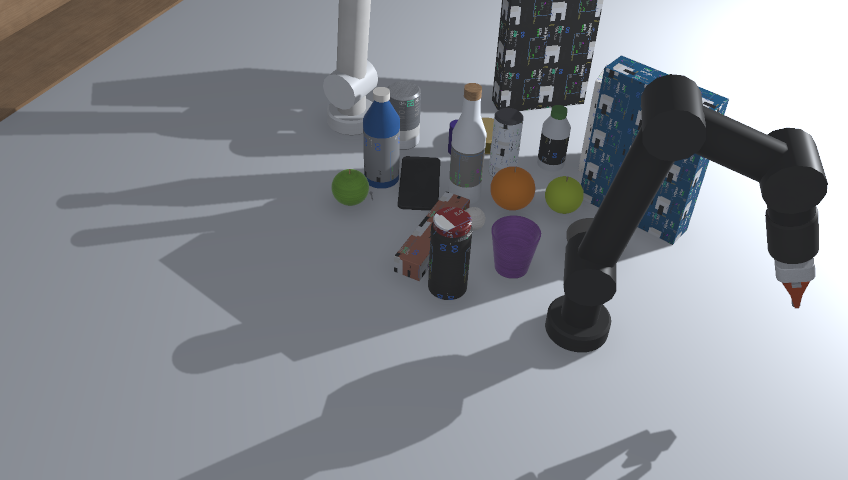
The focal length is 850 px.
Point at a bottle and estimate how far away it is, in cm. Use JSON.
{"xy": [381, 141], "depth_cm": 150.6}
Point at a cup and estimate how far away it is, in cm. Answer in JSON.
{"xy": [514, 236], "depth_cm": 143.0}
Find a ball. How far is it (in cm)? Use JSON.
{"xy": [476, 217], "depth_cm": 147.1}
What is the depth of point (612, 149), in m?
1.47
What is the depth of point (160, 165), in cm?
160.9
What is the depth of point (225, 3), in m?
2.10
